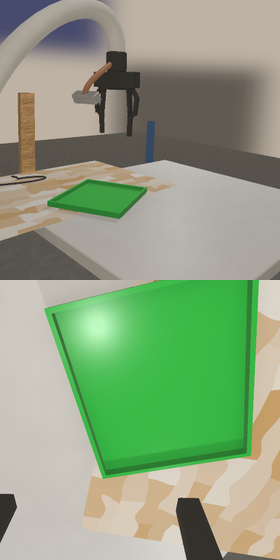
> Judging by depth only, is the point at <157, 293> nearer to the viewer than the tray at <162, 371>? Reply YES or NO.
YES
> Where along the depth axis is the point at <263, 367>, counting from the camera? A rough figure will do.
about 0.30 m
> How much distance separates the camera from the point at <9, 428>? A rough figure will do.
about 0.32 m
